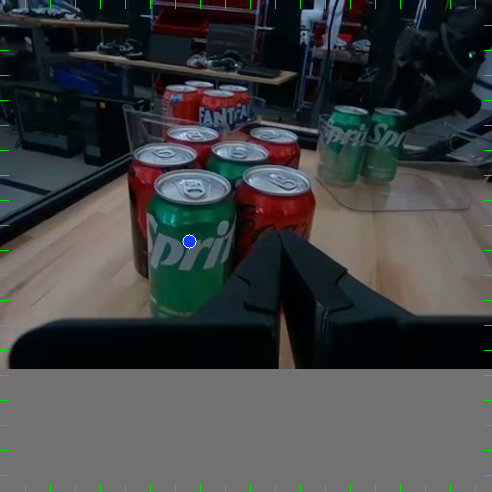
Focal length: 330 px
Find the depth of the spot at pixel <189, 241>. 0.223 metres
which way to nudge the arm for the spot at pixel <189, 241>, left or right left
